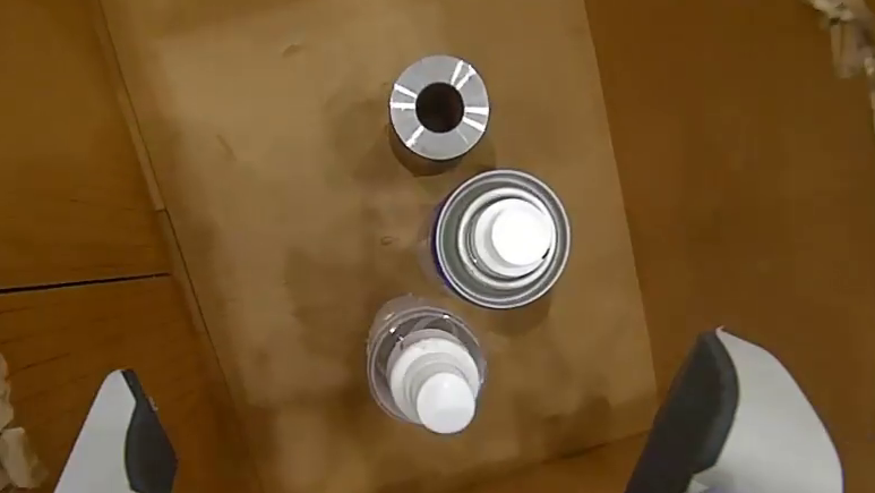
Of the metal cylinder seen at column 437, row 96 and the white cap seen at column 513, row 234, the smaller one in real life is the white cap.
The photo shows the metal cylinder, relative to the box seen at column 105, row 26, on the right.
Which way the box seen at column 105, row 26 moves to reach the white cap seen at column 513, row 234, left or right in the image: right.
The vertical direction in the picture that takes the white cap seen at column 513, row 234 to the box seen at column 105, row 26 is up.
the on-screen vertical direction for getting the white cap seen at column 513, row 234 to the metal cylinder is up
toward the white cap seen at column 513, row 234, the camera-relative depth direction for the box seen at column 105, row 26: closer
